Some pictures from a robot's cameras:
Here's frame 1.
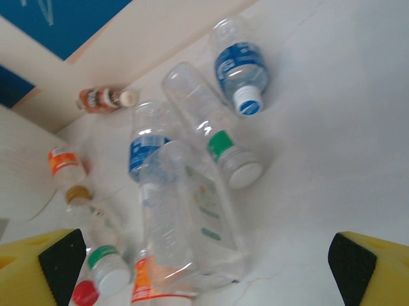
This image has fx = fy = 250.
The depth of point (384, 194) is 204 millimetres.
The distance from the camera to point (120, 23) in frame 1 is 479 millimetres.
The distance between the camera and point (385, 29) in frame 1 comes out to 270 millimetres.
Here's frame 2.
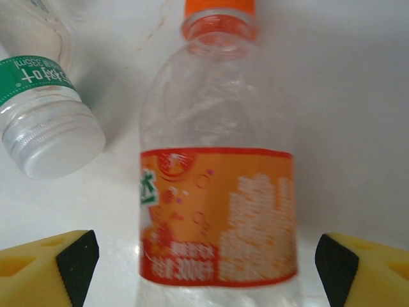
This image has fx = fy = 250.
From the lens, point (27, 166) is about 109 millimetres away.
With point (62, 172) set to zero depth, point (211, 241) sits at -54 millimetres.
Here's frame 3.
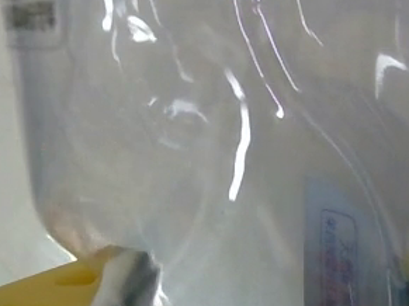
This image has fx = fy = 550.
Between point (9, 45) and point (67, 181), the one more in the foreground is point (67, 181).
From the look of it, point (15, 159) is 209 millimetres from the camera.
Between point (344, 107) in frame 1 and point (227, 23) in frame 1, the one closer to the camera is point (344, 107) in frame 1.
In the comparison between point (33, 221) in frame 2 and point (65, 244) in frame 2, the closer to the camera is point (65, 244) in frame 2.
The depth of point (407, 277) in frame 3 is 82 millimetres.
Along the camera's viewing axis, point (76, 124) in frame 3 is 172 millimetres out.
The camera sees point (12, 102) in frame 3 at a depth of 211 millimetres.
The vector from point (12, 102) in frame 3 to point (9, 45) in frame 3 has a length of 23 millimetres.
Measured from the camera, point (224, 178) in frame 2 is 75 millimetres away.
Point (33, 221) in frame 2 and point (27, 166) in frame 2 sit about 81 millimetres from each other.
